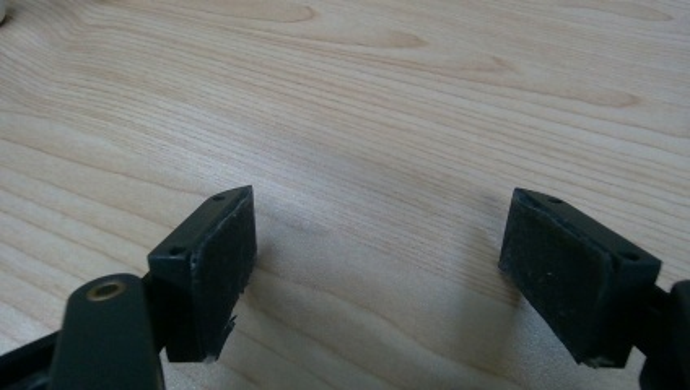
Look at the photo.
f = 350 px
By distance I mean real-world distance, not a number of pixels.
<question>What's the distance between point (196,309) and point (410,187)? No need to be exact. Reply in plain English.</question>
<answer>approx 75 mm</answer>
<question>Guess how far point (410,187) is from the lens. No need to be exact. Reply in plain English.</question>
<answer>The depth is 116 mm.</answer>
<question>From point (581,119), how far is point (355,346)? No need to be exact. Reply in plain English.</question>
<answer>Roughly 115 mm.</answer>
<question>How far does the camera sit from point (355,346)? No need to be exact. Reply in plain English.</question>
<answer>Point (355,346) sits about 94 mm away.</answer>
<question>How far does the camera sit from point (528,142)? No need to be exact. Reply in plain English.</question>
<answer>That's 125 mm.</answer>
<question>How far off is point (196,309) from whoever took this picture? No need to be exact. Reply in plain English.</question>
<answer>Estimated at 64 mm.</answer>
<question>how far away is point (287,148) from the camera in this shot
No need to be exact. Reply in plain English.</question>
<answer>I'd say 124 mm.</answer>
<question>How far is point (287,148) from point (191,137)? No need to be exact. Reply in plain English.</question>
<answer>roughly 35 mm</answer>
